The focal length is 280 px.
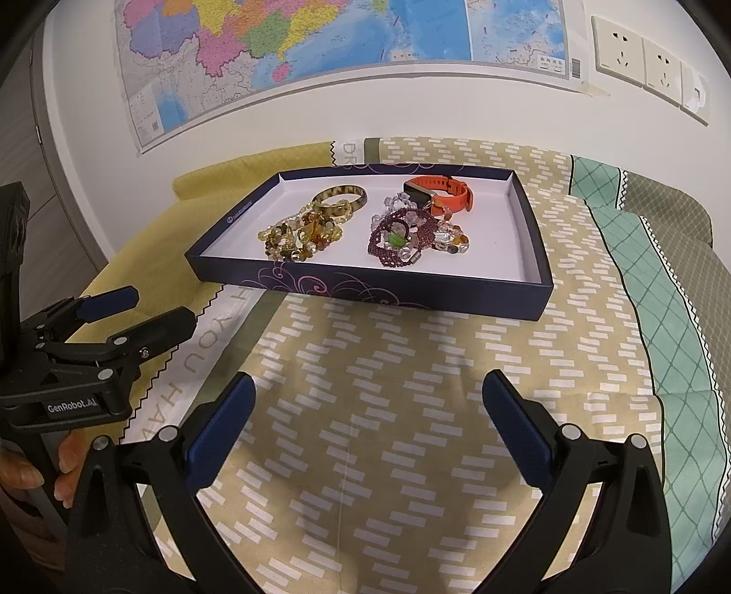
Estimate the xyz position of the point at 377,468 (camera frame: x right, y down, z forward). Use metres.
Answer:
(0.004, 0.082, 0.114)

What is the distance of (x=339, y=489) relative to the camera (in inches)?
4.24

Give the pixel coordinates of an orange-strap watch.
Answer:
(439, 192)

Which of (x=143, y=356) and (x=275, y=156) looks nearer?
(x=143, y=356)

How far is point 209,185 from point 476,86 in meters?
0.505

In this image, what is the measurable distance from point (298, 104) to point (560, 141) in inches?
15.32

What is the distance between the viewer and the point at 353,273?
0.570ft

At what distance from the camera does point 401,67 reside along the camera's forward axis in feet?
0.921

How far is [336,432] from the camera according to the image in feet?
0.428

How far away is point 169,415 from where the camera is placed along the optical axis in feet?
0.463

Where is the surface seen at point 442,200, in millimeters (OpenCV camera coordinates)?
(69, -86, 242)

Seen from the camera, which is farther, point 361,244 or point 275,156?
point 275,156

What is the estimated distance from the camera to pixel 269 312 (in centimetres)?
19.9

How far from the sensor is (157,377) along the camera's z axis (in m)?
0.165

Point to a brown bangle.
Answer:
(341, 196)

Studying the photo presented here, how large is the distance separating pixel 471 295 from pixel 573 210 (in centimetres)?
20.2

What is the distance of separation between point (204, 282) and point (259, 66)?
1.182ft

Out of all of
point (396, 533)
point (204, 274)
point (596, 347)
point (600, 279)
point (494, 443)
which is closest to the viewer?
point (396, 533)

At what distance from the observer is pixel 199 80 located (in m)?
0.340
